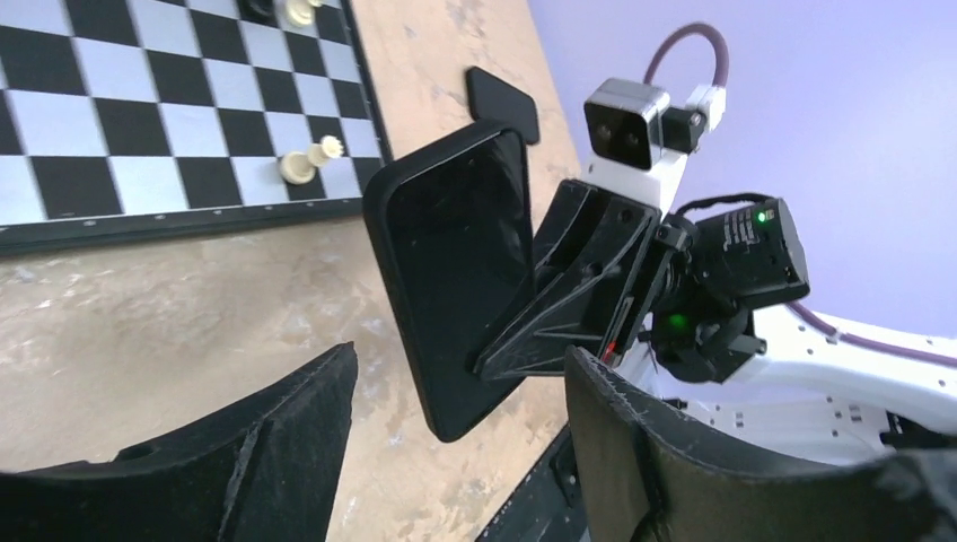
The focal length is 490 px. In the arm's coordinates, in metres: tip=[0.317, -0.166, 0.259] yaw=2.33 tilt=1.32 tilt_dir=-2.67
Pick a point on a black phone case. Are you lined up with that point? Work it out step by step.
Black phone case: at (456, 407)
Going straight down, the gripper lands at: (173, 402)
Error right in the picture: about 0.065 m
Error up in the picture: about -0.008 m
Picture right, in the arm's axes = (cos(yaw), sin(yaw)) = (cos(2.33), sin(2.33)) = (-0.688, 0.725)
Picture up, in the arm's axes = (-sin(yaw), cos(yaw)) = (-0.725, -0.688)
Move = error right * picture right + error up * picture up = 0.065 * (-0.688, 0.725) + (-0.008) * (-0.725, -0.688) = (-0.039, 0.053) m
Goal = tip + move = (0.317, -0.166) + (-0.039, 0.053) = (0.278, -0.113) m
Length of the move = sqrt((-0.039)^2 + 0.053^2) = 0.066 m
Lined up (within 0.02 m)? 0.066 >= 0.02, so no
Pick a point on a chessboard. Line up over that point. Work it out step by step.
Chessboard: at (164, 93)
Going straight down, the gripper lands at: (173, 402)
Error right in the picture: about -0.052 m
Error up in the picture: about 0.189 m
Picture right, in the arm's axes = (cos(yaw), sin(yaw)) = (cos(2.33), sin(2.33)) = (-0.688, 0.725)
Picture up, in the arm's axes = (-sin(yaw), cos(yaw)) = (-0.725, -0.688)
Move = error right * picture right + error up * picture up = -0.052 * (-0.688, 0.725) + 0.189 * (-0.725, -0.688) = (-0.101, -0.168) m
Goal = tip + move = (0.317, -0.166) + (-0.101, -0.168) = (0.216, -0.334) m
Length of the move = sqrt((-0.101)^2 + (-0.168)^2) = 0.196 m
Lined up to begin with (within 0.02 m)? 0.196 >= 0.02, so no
